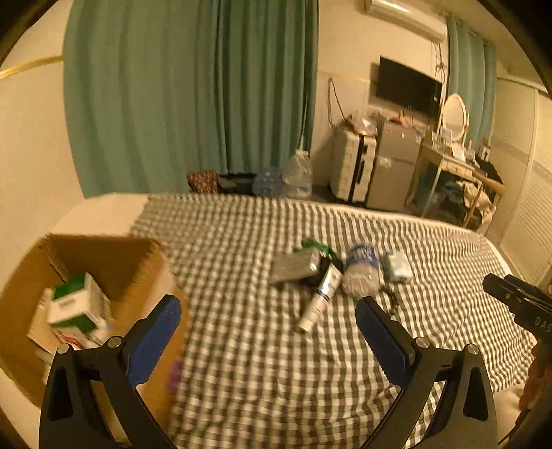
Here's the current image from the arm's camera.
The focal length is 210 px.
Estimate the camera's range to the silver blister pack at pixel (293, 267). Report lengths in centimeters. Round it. 34 centimeters
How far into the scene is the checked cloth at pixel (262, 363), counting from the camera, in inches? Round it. 10 inches
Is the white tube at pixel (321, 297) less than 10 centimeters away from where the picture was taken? no
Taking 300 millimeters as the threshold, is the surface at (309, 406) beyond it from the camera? no
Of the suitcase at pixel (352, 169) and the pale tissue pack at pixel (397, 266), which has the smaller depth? the pale tissue pack
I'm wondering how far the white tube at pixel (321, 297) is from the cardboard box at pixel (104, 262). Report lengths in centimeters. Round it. 33 centimeters
